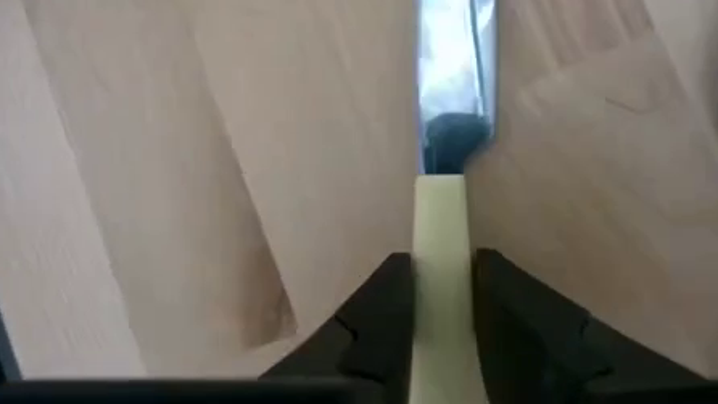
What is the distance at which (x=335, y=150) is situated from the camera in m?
0.087

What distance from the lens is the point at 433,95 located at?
0.270ft

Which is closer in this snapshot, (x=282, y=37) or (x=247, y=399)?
(x=247, y=399)

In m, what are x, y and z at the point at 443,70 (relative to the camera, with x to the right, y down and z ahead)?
(0.013, -0.021, 0.081)

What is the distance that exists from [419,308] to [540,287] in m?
0.020

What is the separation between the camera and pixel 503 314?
78mm

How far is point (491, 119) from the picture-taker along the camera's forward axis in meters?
0.080

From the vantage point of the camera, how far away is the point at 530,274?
8.6 centimetres

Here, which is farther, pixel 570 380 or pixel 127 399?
pixel 570 380

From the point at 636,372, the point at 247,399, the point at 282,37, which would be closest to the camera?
the point at 247,399

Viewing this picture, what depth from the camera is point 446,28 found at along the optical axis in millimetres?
80

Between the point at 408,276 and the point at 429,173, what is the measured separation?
1.9cm

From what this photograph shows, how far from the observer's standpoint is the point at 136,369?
11.3cm

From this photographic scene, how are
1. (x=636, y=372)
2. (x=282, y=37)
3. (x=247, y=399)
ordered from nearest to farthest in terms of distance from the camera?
(x=247, y=399) < (x=636, y=372) < (x=282, y=37)

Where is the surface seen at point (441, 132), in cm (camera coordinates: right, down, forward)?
(1.4, -1.1, 8.3)

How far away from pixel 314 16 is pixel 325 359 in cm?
5.4

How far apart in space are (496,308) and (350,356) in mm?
28

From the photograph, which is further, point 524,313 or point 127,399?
point 524,313

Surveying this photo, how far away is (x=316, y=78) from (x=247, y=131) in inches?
0.59

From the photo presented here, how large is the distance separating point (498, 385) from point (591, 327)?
0.022m

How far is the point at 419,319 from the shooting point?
86mm

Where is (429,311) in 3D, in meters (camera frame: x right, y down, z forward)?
(0.012, 0.018, 0.086)

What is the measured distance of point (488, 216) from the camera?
83 millimetres
